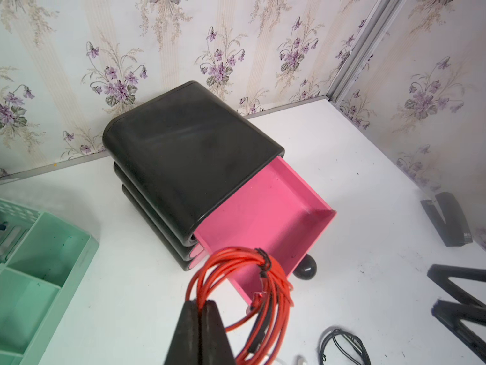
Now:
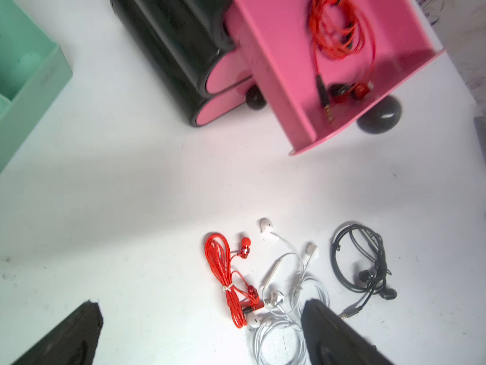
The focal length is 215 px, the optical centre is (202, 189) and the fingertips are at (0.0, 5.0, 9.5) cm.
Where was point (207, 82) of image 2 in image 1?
[188, 255]
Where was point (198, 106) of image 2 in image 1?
[186, 262]
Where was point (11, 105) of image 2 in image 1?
[61, 289]
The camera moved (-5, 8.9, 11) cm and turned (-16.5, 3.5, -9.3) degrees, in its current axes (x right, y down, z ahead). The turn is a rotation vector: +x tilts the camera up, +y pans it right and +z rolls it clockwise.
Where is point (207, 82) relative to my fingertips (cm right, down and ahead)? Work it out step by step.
Same point in image 1: (188, 255)
Lens distortion: small, but non-square pixels can throw off triangulation
Estimated depth ≈ 20.6 cm
Right of the camera ≈ 0.4 cm
Down from the camera ≈ -9.6 cm
Offset = (right, down, depth) − fingertips = (0.4, -9.6, 20.6) − (0.0, 5.0, 9.5) = (0.4, -14.6, 11.1) cm
Between the fingers? no
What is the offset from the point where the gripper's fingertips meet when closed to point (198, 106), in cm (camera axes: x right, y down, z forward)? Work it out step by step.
Same point in image 1: (186, 262)
Lens distortion: small, but non-square pixels can throw off triangulation
Estimated depth ≈ 24.4 cm
Right of the camera ≈ -0.5 cm
Down from the camera ≈ -8.8 cm
Offset = (right, down, depth) − fingertips = (-0.5, -8.8, 24.4) − (0.0, 5.0, 9.5) = (-0.5, -13.8, 14.9) cm
Between the fingers? no
